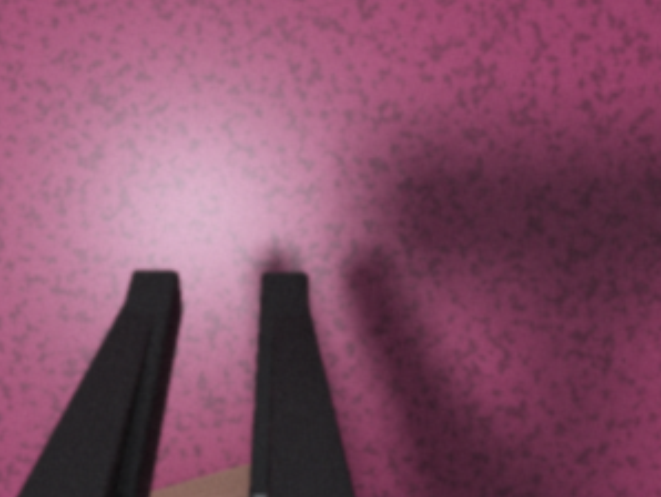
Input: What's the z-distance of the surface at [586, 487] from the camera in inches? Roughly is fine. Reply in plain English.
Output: Around 7 inches.
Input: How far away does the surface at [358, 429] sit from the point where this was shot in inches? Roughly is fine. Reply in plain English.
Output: Estimated at 7 inches.
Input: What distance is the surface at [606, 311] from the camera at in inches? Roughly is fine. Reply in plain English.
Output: Its depth is about 7 inches.
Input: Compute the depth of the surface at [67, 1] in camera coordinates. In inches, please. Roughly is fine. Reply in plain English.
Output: The surface at [67, 1] sits about 7 inches away.
